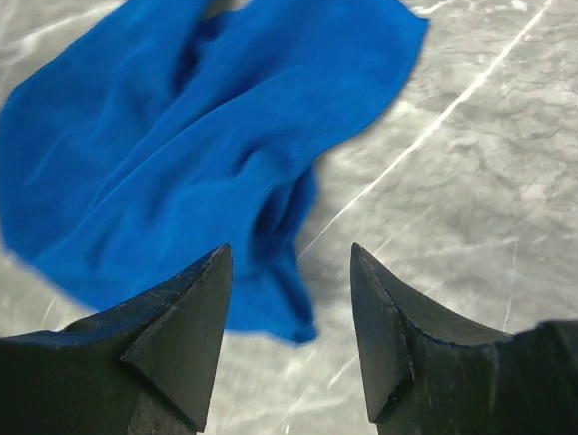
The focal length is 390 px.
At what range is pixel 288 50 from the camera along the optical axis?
0.243 m

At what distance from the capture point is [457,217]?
0.237 m

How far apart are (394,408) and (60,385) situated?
0.059 m

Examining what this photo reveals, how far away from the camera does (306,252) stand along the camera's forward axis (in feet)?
0.868

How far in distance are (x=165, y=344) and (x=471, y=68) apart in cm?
22.4

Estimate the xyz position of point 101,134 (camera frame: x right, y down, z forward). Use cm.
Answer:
(-12.8, -5.7, 26.9)

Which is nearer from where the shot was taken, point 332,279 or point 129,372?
point 129,372

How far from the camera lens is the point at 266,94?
23.4cm

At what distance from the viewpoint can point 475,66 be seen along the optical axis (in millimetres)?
222

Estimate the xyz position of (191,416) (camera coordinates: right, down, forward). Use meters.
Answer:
(-0.024, 0.050, 0.100)

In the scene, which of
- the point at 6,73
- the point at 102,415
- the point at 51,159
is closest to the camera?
the point at 102,415

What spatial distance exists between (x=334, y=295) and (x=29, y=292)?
0.833 ft

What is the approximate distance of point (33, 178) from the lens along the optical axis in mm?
281

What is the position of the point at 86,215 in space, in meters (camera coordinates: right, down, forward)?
(-0.131, -0.001, 0.257)

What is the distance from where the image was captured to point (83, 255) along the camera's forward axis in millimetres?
257

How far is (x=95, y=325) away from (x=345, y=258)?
7.73 inches

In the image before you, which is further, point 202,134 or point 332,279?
point 332,279

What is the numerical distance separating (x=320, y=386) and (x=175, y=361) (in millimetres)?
213

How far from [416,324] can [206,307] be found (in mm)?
61

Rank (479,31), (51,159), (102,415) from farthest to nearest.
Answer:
(51,159) > (479,31) > (102,415)

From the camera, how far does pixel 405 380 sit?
6.8cm

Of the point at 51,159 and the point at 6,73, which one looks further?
the point at 6,73

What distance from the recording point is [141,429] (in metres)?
0.075
